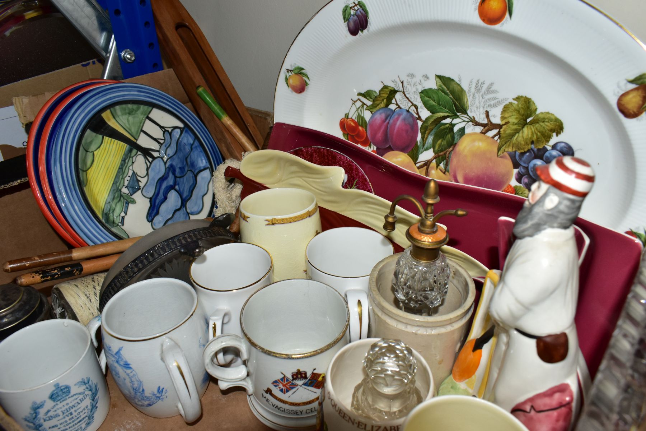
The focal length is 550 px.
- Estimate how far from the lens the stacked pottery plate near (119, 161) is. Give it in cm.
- Close to 59.6 cm.
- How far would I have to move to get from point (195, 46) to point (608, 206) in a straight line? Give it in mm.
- ~508 mm
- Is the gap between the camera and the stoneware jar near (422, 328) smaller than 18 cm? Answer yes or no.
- no
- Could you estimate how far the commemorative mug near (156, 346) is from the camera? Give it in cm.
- Depth: 41.2 cm.
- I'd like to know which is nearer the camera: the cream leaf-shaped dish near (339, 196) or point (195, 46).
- Should be the cream leaf-shaped dish near (339, 196).
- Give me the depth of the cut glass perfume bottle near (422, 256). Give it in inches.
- Around 15.4 in.
